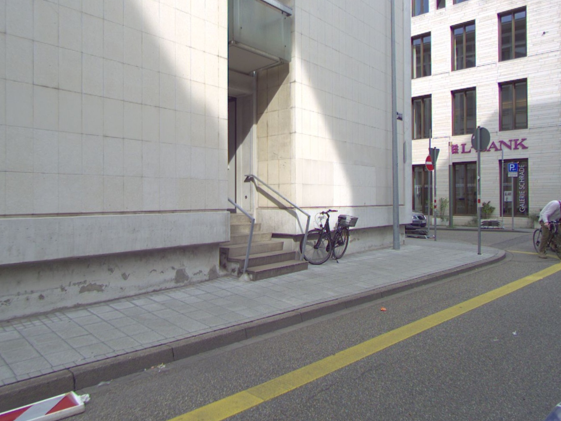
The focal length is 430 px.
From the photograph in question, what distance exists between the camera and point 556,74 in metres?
23.2

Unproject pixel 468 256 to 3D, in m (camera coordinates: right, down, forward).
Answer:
(4.46, 1.05, 11.04)

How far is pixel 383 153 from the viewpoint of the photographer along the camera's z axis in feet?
39.3

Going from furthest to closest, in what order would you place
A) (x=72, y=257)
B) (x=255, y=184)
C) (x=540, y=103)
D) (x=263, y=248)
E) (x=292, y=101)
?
(x=540, y=103), (x=255, y=184), (x=292, y=101), (x=263, y=248), (x=72, y=257)

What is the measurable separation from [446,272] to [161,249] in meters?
5.68

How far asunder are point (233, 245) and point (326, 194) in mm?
2964

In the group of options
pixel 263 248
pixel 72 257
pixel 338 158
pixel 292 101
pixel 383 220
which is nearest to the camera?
pixel 72 257

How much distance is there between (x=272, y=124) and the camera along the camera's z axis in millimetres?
9216

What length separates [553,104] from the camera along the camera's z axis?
919 inches

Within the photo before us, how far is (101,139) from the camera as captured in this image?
5.41 metres

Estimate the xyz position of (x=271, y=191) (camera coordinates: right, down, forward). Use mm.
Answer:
(-201, -408, 9309)

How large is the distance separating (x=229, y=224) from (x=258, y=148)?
199 centimetres

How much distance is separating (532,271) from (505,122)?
709 inches

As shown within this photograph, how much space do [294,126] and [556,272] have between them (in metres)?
5.80

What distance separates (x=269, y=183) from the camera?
9.30 m

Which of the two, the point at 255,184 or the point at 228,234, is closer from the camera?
the point at 228,234

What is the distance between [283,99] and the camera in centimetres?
901

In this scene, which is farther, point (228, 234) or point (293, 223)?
point (293, 223)

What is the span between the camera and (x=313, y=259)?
900 centimetres

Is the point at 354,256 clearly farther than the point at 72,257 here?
Yes

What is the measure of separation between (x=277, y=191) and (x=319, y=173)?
1076 millimetres

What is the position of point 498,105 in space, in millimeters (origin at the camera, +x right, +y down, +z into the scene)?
(11690, -5508, 24829)

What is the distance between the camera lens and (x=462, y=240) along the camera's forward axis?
15.6 metres
